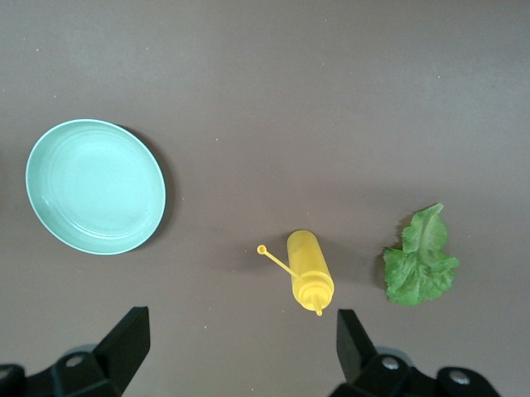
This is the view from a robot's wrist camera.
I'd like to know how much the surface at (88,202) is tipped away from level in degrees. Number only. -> 2
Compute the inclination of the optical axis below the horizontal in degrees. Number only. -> 75
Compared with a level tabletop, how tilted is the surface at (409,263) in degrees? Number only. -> 18
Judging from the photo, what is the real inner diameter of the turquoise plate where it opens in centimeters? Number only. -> 18.8
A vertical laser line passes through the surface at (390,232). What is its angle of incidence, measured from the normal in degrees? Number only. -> 0
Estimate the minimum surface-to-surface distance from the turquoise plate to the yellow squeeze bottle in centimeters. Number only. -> 14.7
